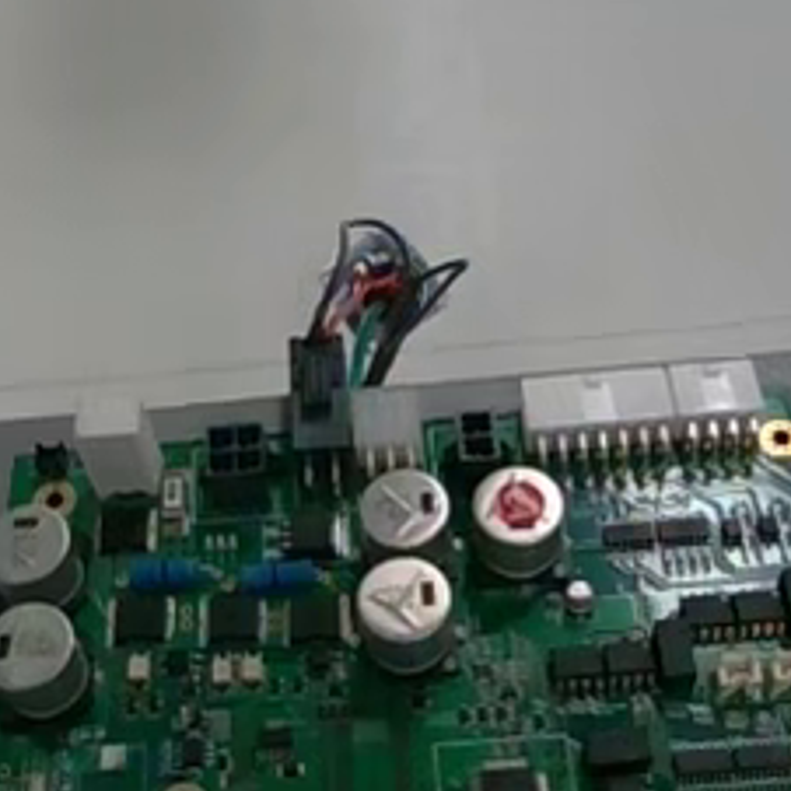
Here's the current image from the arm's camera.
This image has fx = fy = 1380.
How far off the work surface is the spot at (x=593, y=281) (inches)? around 0.0in
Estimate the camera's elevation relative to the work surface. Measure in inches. around 15.4in
